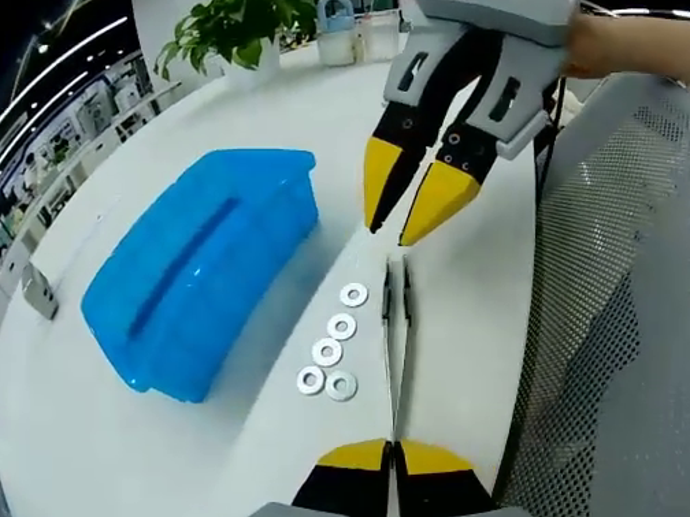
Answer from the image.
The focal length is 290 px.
Operator: depth of the surface at (x=259, y=294)
Robot: Estimated at 16.8 cm.
Operator: Find the depth of the tweezers @ (x=388, y=302).
Robot: 15.4 cm from the camera.
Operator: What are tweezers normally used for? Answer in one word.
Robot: Gripping
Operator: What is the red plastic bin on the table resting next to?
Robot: The plastic bin is blue, not red, and it is next to some metal rings.
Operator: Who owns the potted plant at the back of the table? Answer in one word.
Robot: Unknown
